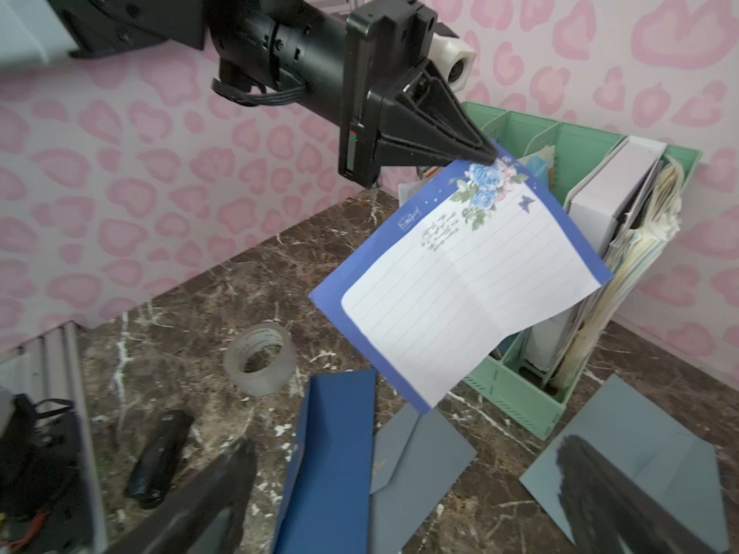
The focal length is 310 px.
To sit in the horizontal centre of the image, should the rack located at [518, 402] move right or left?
left
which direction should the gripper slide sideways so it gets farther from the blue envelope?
right
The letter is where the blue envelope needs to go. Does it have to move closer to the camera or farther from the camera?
closer
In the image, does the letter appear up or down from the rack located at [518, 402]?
up
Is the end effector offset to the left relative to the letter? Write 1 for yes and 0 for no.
1
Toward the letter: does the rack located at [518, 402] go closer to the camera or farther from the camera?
closer
